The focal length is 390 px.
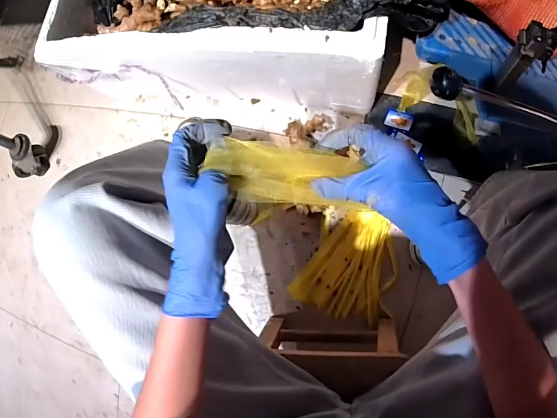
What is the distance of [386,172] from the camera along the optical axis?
28.8 centimetres

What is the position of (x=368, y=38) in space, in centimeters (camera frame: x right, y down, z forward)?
(11.1, -22.2, 45.7)

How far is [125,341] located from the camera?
0.33 metres

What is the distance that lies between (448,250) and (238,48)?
1.271 feet

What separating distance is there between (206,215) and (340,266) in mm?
486

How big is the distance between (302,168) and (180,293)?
148 mm

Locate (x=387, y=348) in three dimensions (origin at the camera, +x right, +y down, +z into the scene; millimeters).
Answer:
(168, 214, 554)

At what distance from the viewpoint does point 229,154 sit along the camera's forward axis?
1.087ft

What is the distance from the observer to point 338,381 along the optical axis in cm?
48.6

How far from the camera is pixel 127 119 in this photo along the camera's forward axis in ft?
2.77

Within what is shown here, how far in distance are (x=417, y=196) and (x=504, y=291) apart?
0.344 ft

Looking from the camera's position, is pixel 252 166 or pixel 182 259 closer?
pixel 182 259

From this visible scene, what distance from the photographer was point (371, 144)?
30.9 cm

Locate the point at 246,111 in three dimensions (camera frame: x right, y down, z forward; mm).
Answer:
(-67, -205, 794)

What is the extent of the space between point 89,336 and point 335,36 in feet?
1.47

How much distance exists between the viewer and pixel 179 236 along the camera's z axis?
0.30 metres

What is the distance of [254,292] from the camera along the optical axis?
771 millimetres

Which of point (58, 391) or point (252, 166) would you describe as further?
point (58, 391)

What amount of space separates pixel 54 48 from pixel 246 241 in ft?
1.74

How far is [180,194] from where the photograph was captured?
0.986ft
